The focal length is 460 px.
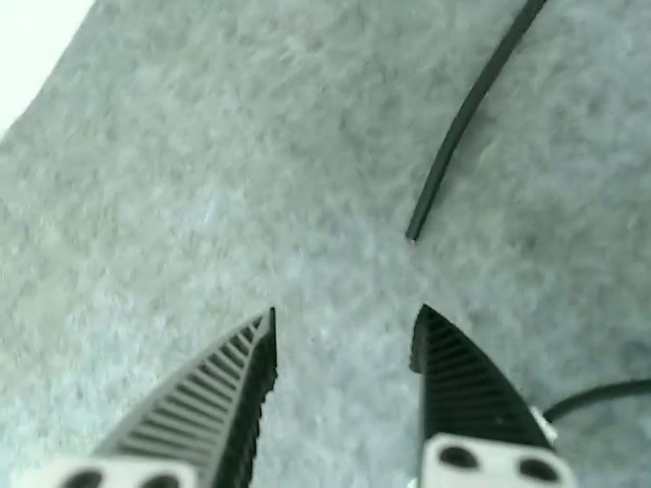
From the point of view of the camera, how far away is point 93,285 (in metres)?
0.226

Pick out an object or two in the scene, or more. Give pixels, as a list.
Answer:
- cord (463,121)

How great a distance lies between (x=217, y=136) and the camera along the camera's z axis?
0.653ft

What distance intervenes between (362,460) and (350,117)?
5.27 inches

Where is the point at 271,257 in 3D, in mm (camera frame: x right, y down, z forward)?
(-22, 5, 192)

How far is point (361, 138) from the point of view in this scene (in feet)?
0.579

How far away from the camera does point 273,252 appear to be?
192 millimetres

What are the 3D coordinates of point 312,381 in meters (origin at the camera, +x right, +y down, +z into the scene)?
(-0.005, 0.056, 0.187)

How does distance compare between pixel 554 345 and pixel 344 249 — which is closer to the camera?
pixel 554 345

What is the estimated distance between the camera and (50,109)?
23.2 cm

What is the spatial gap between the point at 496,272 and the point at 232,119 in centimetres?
12.3

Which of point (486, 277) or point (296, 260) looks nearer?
point (486, 277)

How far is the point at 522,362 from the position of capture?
0.521ft

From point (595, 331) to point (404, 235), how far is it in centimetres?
7.0

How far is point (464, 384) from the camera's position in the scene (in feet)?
0.314

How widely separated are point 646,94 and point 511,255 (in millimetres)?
65

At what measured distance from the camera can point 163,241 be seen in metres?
0.211
